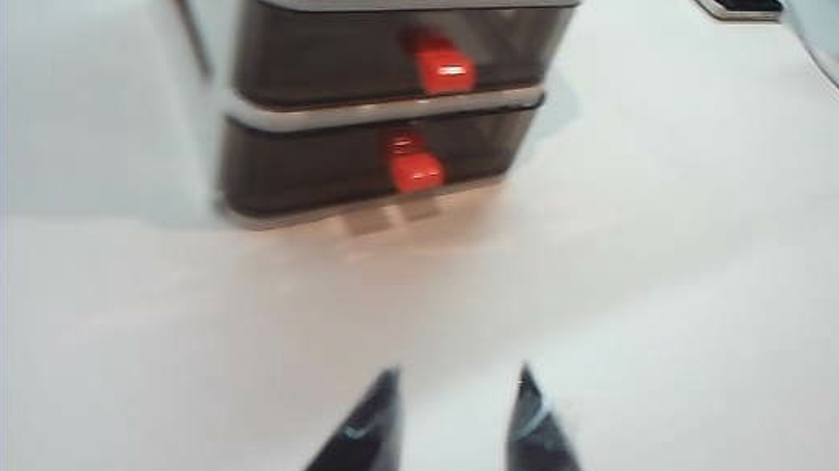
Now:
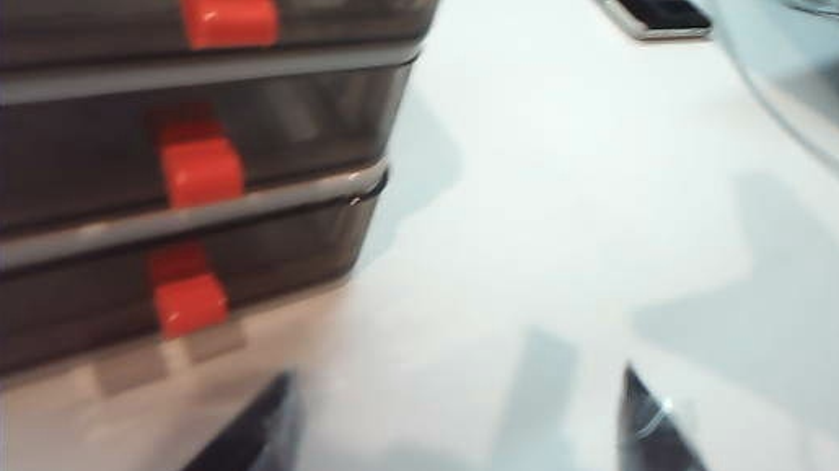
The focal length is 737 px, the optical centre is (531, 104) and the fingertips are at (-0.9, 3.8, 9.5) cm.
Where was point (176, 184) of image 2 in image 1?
[433, 77]
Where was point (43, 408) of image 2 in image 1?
[312, 239]
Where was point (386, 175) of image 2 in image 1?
[543, 96]
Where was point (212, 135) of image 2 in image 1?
[449, 47]
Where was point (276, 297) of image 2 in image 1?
[455, 183]
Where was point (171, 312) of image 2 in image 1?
[414, 173]
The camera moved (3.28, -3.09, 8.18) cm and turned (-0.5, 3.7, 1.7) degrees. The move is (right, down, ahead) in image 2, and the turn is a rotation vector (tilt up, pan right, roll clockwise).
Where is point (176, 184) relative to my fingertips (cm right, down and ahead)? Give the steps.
In image 1: (433, 77)
Lens distortion: small
With the camera's turn undone = (433, 77) rotated by (0.5, -3.7, -1.7) degrees = (383, 74)
Parallax in x = 383 - 176 = 207 px
Pixels from centre = 383 - 531 = -148 px
Depth = (focal length × move right - pixels from centre × move ahead) / parallax = (737 × 3.28 - (-148) × 8.18) / 207 = (2417.36 - (-1210.64)) / 207 = 3628 / 207 = 17.5 cm
Right of the camera = (x - centre x) × depth / focal length = (176 - 531) × 17.5 / 737 = -8.4 cm
Down from the camera = (y - centre y) × depth / focal length = (184 - 104) × 17.5 / 737 = 1.9 cm
Offset = (right, down, depth) - fingertips = (-8.4, 1.9, 17.5) - (-0.9, 3.8, 9.5) = (-7.5, -1.9, 8.0) cm
Is that point where the fingertips would close? no
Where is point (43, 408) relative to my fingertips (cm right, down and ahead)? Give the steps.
In image 1: (312, 239)
Lens distortion: small
With the camera's turn undone = (312, 239) rotated by (0.5, -3.7, -1.7) degrees = (264, 242)
Parallax in x = 264 - 43 = 221 px
Pixels from centre = 264 - 531 = -267 px
Depth = (focal length × move right - pixels from centre × move ahead) / parallax = (737 × 3.28 - (-267) × 8.18) / 221 = (2417.36 - (-2184.06)) / 221 = 4601.42 / 221 = 20.8 cm
Right of the camera = (x - centre x) × depth / focal length = (43 - 531) × 20.8 / 737 = -13.8 cm
Down from the camera = (y - centre y) × depth / focal length = (408 - 104) × 20.8 / 737 = 8.6 cm
Offset = (right, down, depth) - fingertips = (-13.8, 8.6, 20.8) - (-0.9, 3.8, 9.5) = (-12.9, 4.8, 11.3) cm
Is that point where the fingertips would close? no
